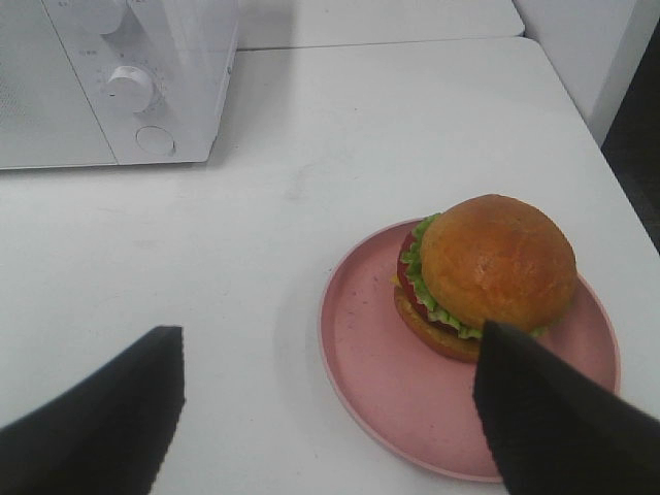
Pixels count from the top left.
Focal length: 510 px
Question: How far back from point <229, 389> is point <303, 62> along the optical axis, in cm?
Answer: Roughly 28.7 cm

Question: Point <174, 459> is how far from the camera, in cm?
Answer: Roughly 35.1 cm

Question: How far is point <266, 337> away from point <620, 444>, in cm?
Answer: Roughly 35.3 cm

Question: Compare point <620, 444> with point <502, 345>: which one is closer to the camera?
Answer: Point <620, 444>

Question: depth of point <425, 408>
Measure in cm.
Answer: Roughly 35.8 cm

